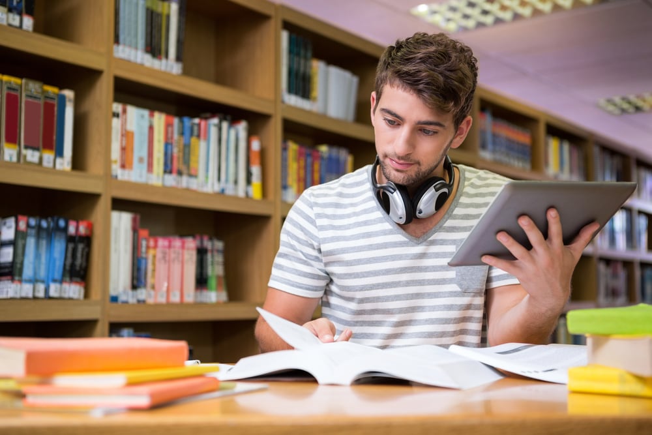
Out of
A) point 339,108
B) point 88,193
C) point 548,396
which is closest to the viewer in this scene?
point 548,396

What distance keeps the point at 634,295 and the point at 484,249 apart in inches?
201

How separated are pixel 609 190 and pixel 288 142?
75.4 inches

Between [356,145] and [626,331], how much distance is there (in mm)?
2515

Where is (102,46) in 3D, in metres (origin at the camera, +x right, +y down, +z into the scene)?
(-0.67, -0.51, 2.12)

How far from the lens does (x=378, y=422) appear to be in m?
0.58

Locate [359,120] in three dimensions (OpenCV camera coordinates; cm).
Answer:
(16, -45, 329)

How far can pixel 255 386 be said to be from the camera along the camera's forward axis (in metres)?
0.79

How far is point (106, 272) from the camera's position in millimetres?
2094

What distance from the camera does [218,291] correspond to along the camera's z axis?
2.58 metres

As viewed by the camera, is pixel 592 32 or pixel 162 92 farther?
pixel 592 32

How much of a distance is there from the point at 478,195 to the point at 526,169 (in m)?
2.87

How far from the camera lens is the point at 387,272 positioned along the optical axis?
1.52 meters

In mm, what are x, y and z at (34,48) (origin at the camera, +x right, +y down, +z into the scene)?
(-807, -468, 1957)

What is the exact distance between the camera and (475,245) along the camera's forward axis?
3.36 ft

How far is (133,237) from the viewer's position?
225 cm

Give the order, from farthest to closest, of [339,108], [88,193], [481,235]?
[339,108]
[88,193]
[481,235]

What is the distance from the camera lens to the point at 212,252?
2572 millimetres

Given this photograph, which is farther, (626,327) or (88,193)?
(88,193)

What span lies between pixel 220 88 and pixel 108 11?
19.7 inches

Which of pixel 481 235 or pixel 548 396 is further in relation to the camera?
pixel 481 235

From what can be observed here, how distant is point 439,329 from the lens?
58.7 inches

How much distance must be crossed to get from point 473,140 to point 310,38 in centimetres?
124
